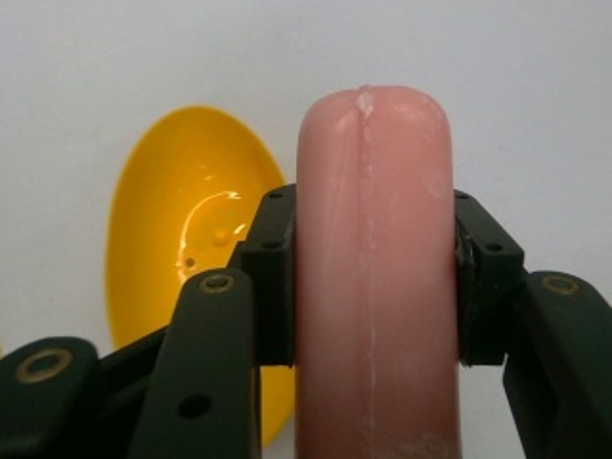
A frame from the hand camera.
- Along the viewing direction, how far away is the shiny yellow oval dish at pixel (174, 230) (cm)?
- I'd say 18.0 centimeters.
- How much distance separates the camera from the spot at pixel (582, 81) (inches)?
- 8.7 inches from the camera.
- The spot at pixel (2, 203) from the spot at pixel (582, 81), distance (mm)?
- ~316 millimeters
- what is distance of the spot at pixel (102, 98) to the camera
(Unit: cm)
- It's about 23.1 centimeters away.
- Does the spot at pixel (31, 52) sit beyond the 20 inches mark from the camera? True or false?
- False
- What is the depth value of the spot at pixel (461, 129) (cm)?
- Roughly 21.8 centimeters.
